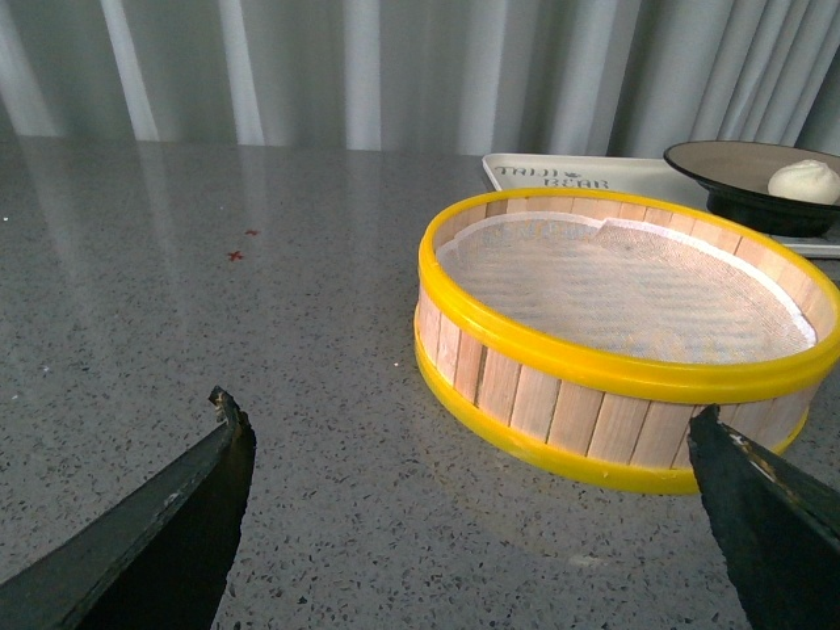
Prompt: If I wanted my jaws lined up with the basket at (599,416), how far would I slide sideways?
Response: Right by 0.066 m

Prompt: What's the remaining forward stroke to the basket?
Response: 0.091 m

